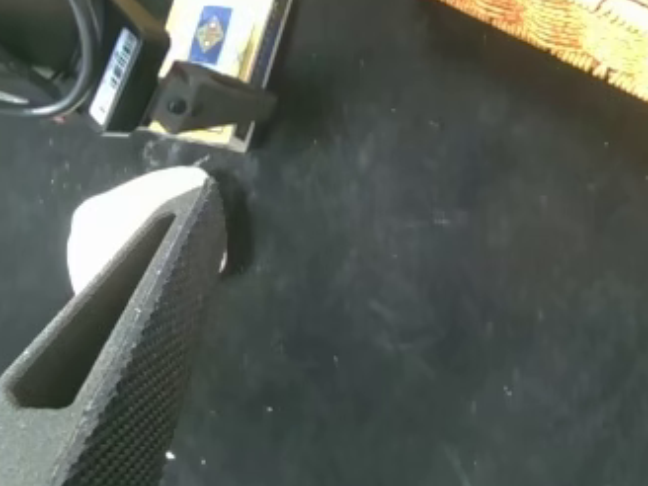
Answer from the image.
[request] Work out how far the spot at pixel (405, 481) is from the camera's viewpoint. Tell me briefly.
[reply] Close to 0.280 m.
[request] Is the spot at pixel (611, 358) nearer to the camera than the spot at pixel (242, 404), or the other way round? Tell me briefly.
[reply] The spot at pixel (611, 358) is closer.
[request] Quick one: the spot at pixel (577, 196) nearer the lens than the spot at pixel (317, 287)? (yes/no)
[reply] Yes.
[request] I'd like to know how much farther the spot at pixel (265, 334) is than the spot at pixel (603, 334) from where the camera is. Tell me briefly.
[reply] I'd say 0.070 m.
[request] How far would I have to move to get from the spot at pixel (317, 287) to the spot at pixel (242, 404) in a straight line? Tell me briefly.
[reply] Close to 0.068 m.
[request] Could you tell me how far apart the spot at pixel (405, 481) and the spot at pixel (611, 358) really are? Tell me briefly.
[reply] Estimated: 0.104 m.
